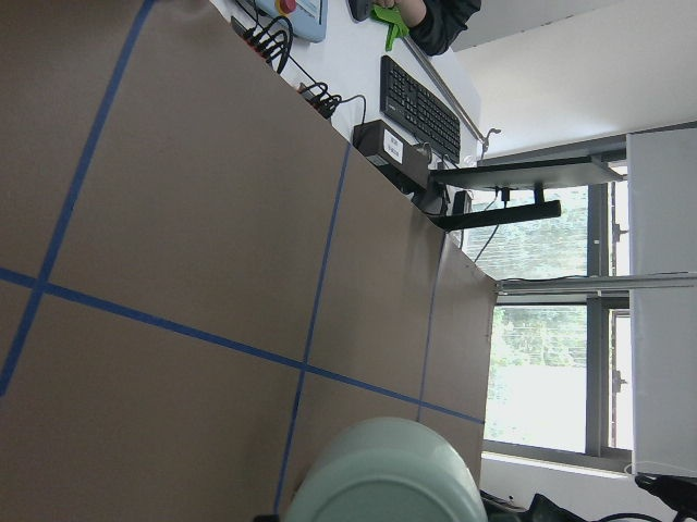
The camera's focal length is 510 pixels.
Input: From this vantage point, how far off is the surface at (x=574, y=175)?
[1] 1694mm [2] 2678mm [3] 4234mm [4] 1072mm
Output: 4
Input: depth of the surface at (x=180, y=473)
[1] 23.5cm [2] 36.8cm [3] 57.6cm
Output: 3
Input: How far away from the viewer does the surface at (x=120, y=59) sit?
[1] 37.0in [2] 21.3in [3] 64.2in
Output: 2
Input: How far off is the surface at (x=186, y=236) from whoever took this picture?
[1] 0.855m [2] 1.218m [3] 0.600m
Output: 3
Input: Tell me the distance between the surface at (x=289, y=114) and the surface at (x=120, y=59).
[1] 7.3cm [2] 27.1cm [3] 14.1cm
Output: 2
